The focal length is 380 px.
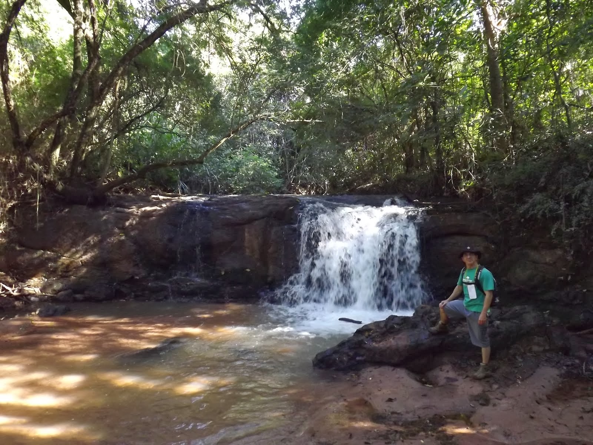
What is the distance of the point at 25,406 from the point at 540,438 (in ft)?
15.7

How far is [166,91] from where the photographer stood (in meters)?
9.70

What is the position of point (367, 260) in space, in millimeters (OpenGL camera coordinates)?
(1627, -875, -8867)

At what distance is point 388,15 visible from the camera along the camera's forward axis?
900 centimetres

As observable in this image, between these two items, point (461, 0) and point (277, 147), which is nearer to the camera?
point (461, 0)

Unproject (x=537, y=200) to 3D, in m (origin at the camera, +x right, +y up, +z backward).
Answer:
(4.45, 0.40, -7.10)

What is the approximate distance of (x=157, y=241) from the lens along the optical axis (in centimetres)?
949

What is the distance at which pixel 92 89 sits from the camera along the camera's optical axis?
8.89m

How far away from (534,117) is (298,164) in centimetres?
1052

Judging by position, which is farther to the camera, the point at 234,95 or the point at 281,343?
the point at 234,95

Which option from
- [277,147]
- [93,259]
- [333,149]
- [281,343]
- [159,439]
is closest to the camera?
[159,439]

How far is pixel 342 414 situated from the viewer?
146 inches

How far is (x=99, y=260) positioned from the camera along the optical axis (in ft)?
29.9

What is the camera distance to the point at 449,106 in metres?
9.55

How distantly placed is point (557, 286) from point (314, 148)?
7.84 meters

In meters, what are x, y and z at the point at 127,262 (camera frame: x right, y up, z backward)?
(-4.08, -0.96, -9.29)

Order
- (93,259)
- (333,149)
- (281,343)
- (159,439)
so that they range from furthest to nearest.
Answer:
(333,149) > (93,259) > (281,343) > (159,439)

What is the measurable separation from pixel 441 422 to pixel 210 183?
41.7 ft

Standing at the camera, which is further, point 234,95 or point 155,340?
point 234,95

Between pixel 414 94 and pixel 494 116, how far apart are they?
6.20 feet

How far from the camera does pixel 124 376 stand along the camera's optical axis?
470 cm

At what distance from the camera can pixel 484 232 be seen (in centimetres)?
815

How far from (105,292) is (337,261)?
5.45 metres
